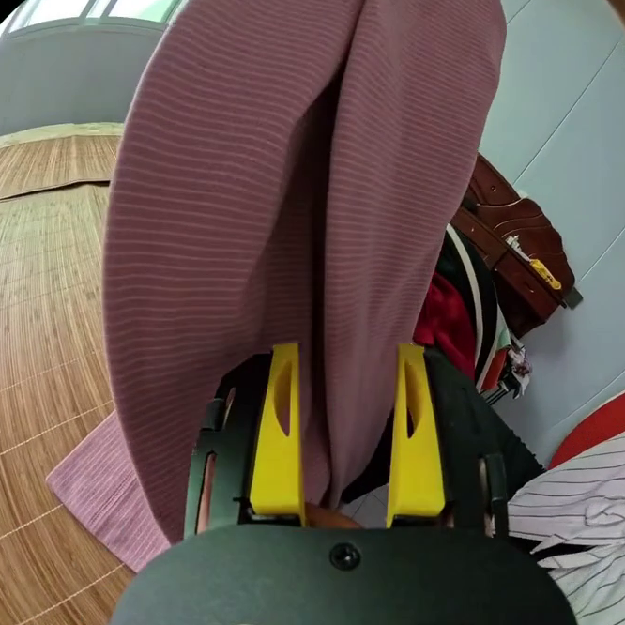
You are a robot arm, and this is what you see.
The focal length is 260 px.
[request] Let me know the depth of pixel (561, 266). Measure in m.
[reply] 1.25 m
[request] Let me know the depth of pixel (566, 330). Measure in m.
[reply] 1.40 m
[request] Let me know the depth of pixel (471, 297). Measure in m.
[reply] 0.84 m
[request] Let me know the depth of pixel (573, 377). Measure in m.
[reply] 1.41 m
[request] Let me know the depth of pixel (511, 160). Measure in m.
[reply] 1.38 m
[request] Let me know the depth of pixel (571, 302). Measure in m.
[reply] 1.32 m
